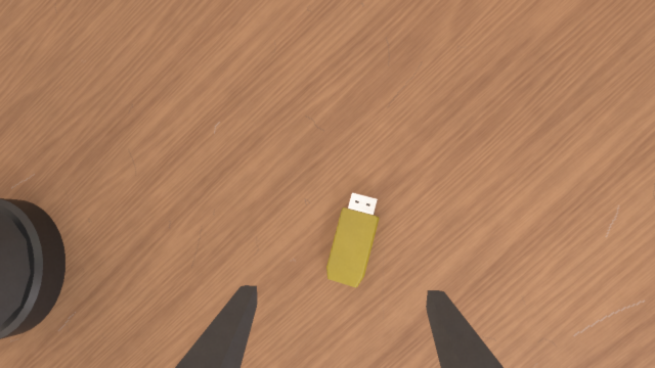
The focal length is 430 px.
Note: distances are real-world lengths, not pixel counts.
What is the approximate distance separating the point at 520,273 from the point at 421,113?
3.82 inches

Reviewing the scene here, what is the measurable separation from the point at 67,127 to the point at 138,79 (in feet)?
0.199

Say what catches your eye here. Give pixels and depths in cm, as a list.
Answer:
- plug (353,241): 22.8 cm

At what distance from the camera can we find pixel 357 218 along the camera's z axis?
0.228m

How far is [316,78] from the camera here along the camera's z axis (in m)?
0.250

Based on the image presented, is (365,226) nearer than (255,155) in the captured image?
Yes

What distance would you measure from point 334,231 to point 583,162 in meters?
0.132

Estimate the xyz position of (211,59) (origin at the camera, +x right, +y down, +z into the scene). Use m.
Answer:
(-0.072, -0.078, 0.266)

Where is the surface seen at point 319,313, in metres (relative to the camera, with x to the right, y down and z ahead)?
(-0.004, 0.071, 0.236)

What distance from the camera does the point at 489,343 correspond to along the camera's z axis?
0.215 metres

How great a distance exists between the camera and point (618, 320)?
0.204m

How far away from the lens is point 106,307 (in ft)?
0.871

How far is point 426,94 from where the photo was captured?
235mm

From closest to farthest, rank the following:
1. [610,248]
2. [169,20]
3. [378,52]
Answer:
[610,248] < [378,52] < [169,20]

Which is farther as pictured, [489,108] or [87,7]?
[87,7]

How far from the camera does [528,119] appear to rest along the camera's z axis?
0.221 metres

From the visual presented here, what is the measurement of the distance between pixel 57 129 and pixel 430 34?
0.248m

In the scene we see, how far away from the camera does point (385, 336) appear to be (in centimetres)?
22.7
